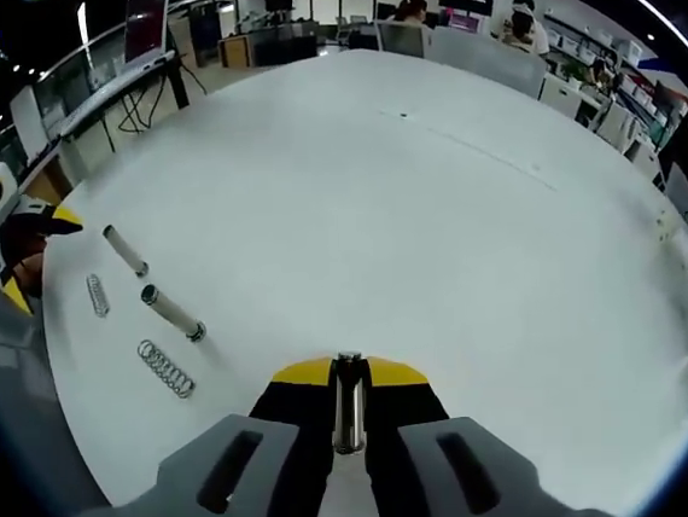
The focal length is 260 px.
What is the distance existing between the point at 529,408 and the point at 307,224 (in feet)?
0.741

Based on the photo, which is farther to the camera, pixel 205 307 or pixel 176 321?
pixel 205 307

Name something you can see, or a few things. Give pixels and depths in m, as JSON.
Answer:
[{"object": "standing pins", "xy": [127, 249], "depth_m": 0.159}]

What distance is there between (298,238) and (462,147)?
0.253 metres

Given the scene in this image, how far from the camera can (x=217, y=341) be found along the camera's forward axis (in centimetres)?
15.3

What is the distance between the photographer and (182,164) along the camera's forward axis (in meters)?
0.287

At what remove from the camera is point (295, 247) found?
0.199 m

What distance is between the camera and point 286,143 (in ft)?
0.977

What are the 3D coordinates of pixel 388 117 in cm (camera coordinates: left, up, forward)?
(-6.7, 21.2, 34.2)

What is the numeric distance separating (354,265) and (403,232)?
5.2 cm

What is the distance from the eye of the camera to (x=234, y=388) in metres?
0.135

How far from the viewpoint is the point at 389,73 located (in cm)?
52.8

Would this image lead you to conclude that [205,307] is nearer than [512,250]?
Yes

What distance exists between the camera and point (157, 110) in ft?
7.021

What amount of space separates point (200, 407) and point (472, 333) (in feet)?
0.609

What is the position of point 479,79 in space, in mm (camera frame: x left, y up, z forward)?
(-452, 584, 602)

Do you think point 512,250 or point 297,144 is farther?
point 297,144

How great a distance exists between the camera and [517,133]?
0.349m
